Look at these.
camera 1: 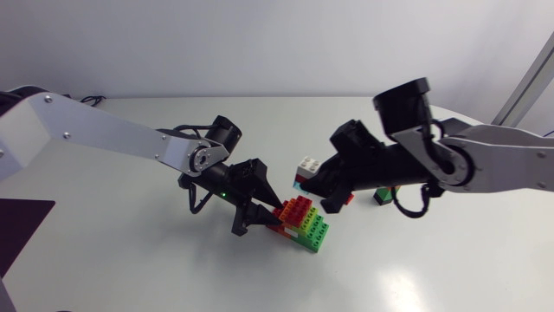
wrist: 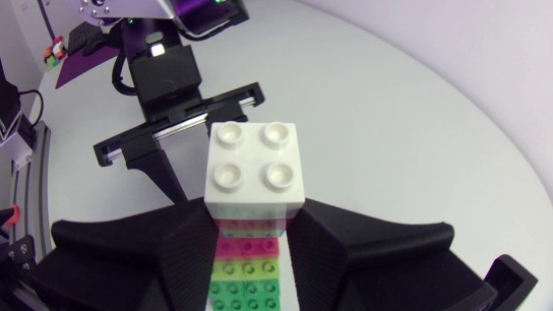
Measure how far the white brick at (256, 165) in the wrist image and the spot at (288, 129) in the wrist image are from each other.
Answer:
about 0.7 inches
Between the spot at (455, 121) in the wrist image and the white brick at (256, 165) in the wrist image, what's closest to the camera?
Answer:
the white brick at (256, 165) in the wrist image
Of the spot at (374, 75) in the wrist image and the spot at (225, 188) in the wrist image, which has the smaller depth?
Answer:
the spot at (225, 188) in the wrist image
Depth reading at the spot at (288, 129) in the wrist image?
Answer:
about 3.5 inches
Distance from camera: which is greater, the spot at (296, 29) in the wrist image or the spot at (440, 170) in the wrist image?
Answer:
the spot at (296, 29) in the wrist image
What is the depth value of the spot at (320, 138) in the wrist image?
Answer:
about 13.0 inches
